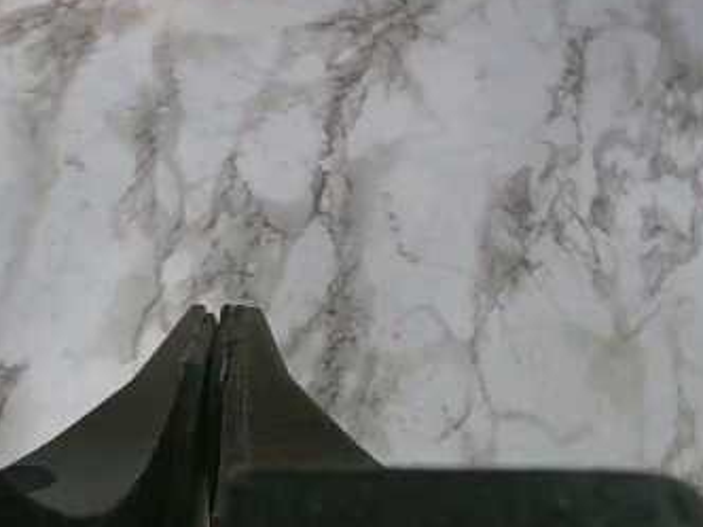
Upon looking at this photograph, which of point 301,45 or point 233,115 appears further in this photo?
point 301,45

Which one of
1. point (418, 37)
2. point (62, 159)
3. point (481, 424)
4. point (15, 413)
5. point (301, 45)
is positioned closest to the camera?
point (15, 413)

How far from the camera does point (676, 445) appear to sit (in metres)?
0.456

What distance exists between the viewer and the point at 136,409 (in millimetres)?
94

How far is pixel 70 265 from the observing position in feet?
1.207

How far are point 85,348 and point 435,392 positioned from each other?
0.169m

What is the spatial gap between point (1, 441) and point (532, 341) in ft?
0.877

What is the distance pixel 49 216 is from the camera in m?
0.374

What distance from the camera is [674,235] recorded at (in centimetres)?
52.3

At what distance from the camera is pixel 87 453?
0.080 metres

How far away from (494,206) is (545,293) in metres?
0.056

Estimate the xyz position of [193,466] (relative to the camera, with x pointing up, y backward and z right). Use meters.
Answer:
(-0.020, -0.083, -0.016)

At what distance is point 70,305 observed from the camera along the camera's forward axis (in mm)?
360

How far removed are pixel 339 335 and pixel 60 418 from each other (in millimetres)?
137

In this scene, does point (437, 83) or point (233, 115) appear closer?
point (233, 115)

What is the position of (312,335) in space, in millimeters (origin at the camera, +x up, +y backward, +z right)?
(-34, -401, -20)

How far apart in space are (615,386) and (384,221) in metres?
0.149

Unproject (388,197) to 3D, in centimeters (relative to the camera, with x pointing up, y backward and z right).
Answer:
(3.6, -45.4, 1.9)

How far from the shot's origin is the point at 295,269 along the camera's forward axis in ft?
1.354

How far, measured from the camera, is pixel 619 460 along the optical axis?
44.0cm

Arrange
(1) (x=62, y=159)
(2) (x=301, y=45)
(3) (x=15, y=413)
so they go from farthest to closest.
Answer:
(2) (x=301, y=45) → (1) (x=62, y=159) → (3) (x=15, y=413)

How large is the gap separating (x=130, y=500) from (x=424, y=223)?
1.310 feet

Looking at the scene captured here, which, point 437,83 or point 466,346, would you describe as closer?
point 466,346
